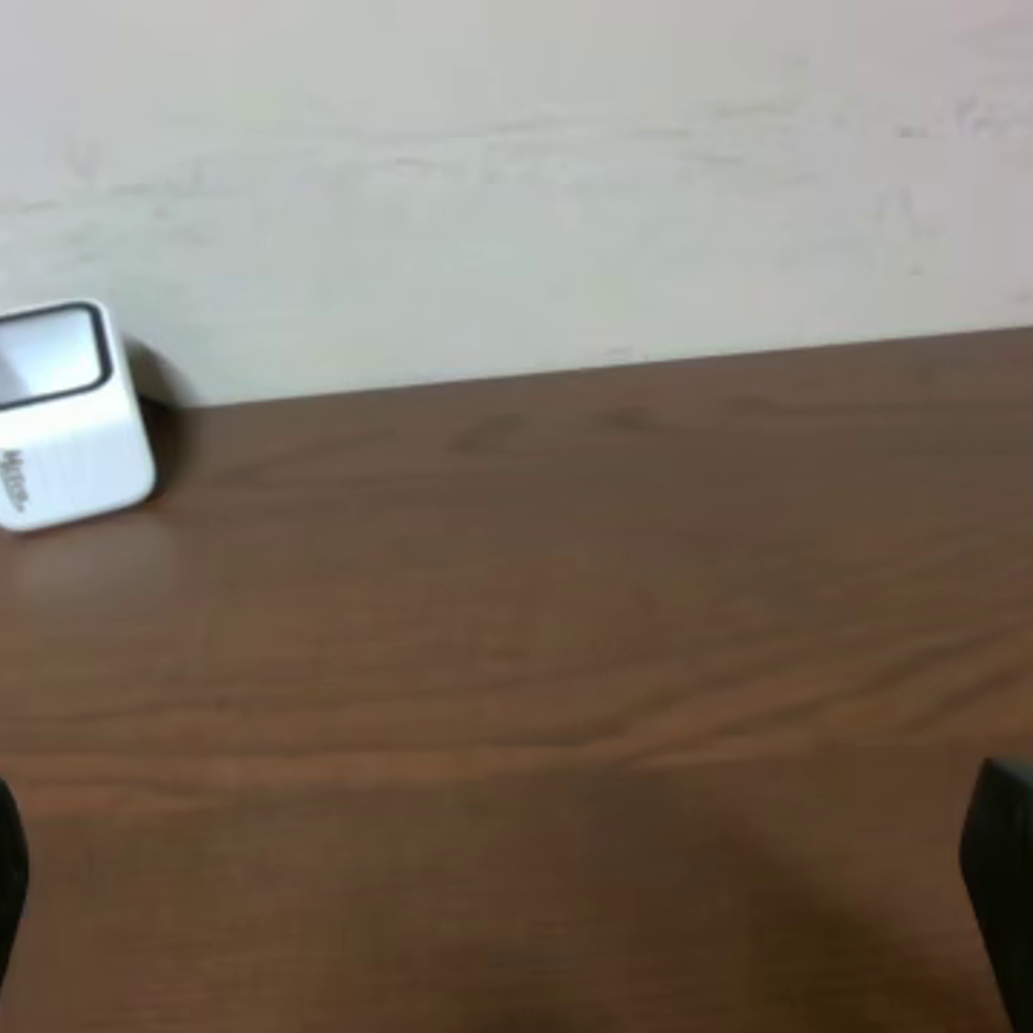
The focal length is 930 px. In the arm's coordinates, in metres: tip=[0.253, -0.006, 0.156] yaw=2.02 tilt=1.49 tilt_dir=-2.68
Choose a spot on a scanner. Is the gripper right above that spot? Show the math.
Scanner: pixel (53, 423)
Going straight down, the gripper lands: below the picture
Error right in the picture ≈ -0.229 m
Error up in the picture ≈ 0.360 m
Picture right, in the arm's axes = (cos(yaw), sin(yaw)) = (cos(2.02), sin(2.02)) = (-0.434, 0.901)
Picture up, in the arm's axes = (-sin(yaw), cos(yaw)) = (-0.901, -0.434)
Move = error right × picture right + error up × picture up = -0.229 × (-0.434, 0.901) + 0.360 × (-0.901, -0.434) = (-0.225, -0.363) m
New position = tip + move = (0.253, -0.006) + (-0.225, -0.363) = (0.028, -0.369) m
Distance to move = √((-0.225)² + (-0.363)²) = 0.427 m
Lined up (within 0.02 m)? 0.427 ≥ 0.02, so no
